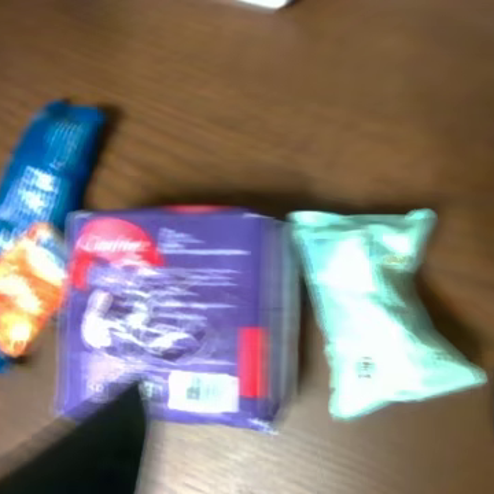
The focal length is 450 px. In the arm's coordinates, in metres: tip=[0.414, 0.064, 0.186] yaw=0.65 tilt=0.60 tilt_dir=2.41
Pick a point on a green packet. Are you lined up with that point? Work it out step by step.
Green packet: at (394, 361)
Spot straight below the gripper: (349, 351)
Gap right in the image: about 0.025 m
Gap up in the image: about -0.004 m
Image right, in the arm's axes = (cos(yaw), sin(yaw)) = (cos(0.65), sin(0.65)) = (0.796, 0.605)
Image up, in the arm's axes = (-sin(yaw), cos(yaw)) = (-0.605, 0.796)
Move = gap right * image right + gap up * image up = 0.025 * (0.796, 0.605) + (-0.004) * (-0.605, 0.796) = (0.022, 0.012) m
Target = tip + move = (0.414, 0.064) + (0.022, 0.012) = (0.436, 0.076) m
Length of the move = sqrt(0.022^2 + 0.012^2) = 0.025 m
Lined up (within 0.02 m)? 0.025 >= 0.02, so no
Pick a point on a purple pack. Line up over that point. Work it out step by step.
Purple pack: at (181, 310)
Spot straight below the gripper: (349, 351)
Gap right in the image: about -0.089 m
Gap up in the image: about 0.023 m
Image right, in the arm's axes = (cos(yaw), sin(yaw)) = (cos(0.65), sin(0.65)) = (0.796, 0.605)
Image up, in the arm's axes = (-sin(yaw), cos(yaw)) = (-0.605, 0.796)
Move = gap right * image right + gap up * image up = -0.089 * (0.796, 0.605) + 0.023 * (-0.605, 0.796) = (-0.085, -0.036) m
Target = tip + move = (0.414, 0.064) + (-0.085, -0.036) = (0.329, 0.028) m
Length of the move = sqrt((-0.085)^2 + (-0.036)^2) = 0.092 m
Lined up already (within 0.02 m)? 0.092 >= 0.02, so no
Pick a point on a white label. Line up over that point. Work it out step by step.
White label: at (202, 393)
Spot straight below the gripper: (349, 351)
Gap right in the image: about -0.077 m
Gap up in the image: about -0.020 m
Image right, in the arm's axes = (cos(yaw), sin(yaw)) = (cos(0.65), sin(0.65)) = (0.796, 0.605)
Image up, in the arm's axes = (-sin(yaw), cos(yaw)) = (-0.605, 0.796)
Move = gap right * image right + gap up * image up = -0.077 * (0.796, 0.605) + (-0.020) * (-0.605, 0.796) = (-0.049, -0.063) m
Target = tip + move = (0.414, 0.064) + (-0.049, -0.063) = (0.365, 0.001) m
Length of the move = sqrt((-0.049)^2 + (-0.063)^2) = 0.080 m
Lined up already (within 0.02 m)? 0.080 >= 0.02, so no
